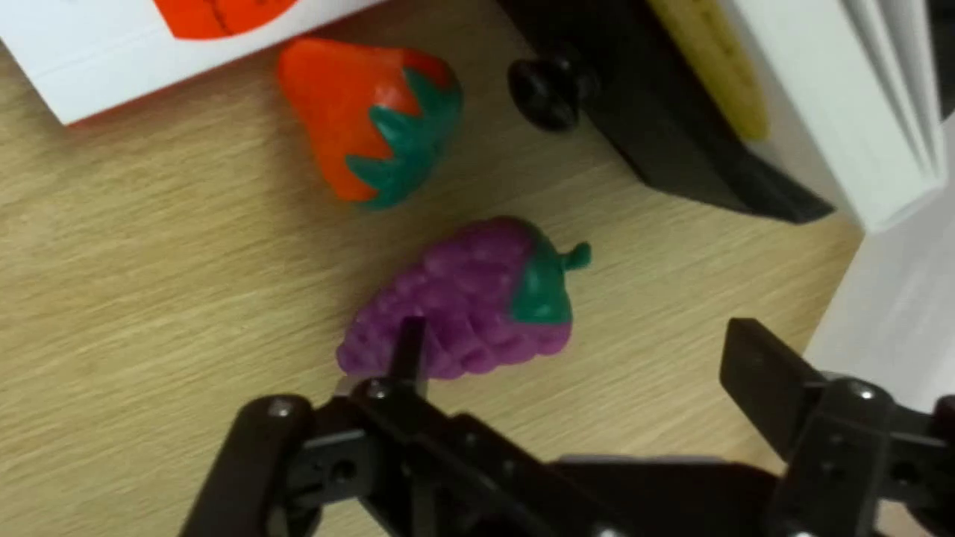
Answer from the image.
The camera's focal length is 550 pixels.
farthest of the book and the strawberry = the strawberry
the strawberry grip opening = 4.1 cm
the box camera depth = 14.2 cm
